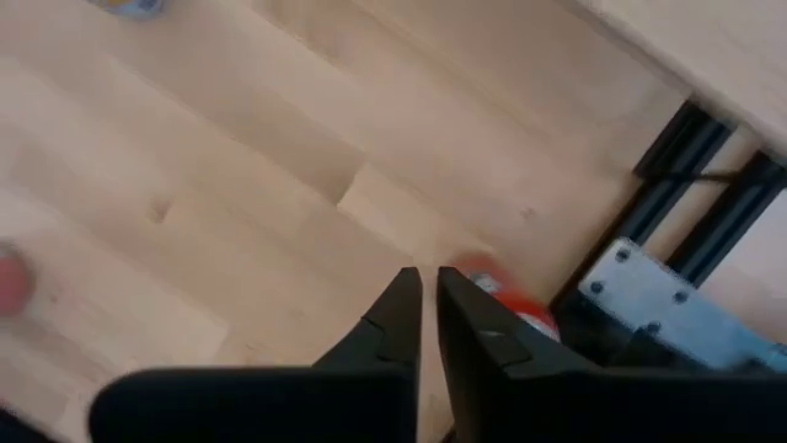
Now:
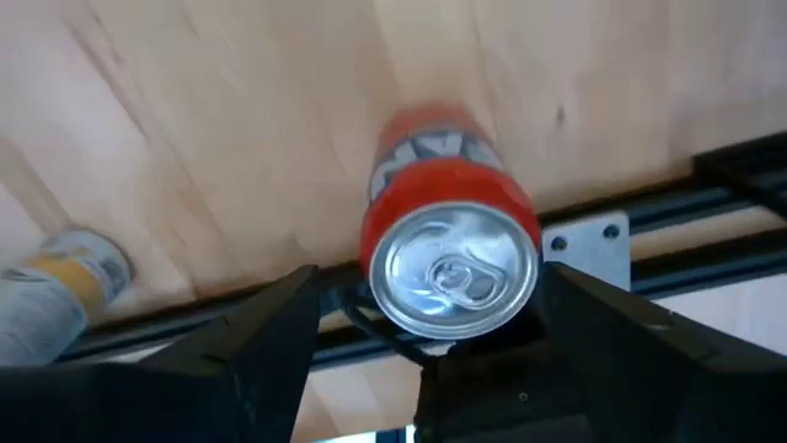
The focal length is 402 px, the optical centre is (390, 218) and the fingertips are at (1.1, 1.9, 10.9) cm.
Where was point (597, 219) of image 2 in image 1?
[607, 253]
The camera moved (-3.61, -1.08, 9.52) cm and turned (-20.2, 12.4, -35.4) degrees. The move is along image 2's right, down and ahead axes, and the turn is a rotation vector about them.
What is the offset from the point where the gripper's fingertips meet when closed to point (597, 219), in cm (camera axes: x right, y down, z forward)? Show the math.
In image 1: (607, 253)
Lens distortion: small
Corrected for the turn = (607, 253) rotated by (20.2, -12.4, 35.4) degrees = (494, 205)
Parallax in x = 494 - 597 = -103 px
Pixels from centre = 494 - 390 = 104 px
Depth = (focal length · move right - pixels from centre · move ahead) / parallax = (402 · (-3.61) - 104 · 9.52) / (-103) = (-1451.22 - 990.08) / (-103) = -2441.3 / (-103) = 23.7 cm
Right of the camera = (x - centre x) · depth / focal length = (597 - 390) · 23.7 / 402 = 12.2 cm
Down from the camera = (y - centre y) · depth / focal length = (219 - 218) · 23.7 / 402 = 0.1 cm
Offset = (right, down, depth) - fingertips = (12.2, 0.1, 23.7) - (1.1, 1.9, 10.9) = (11.1, -1.8, 12.8) cm
Between the fingers? no
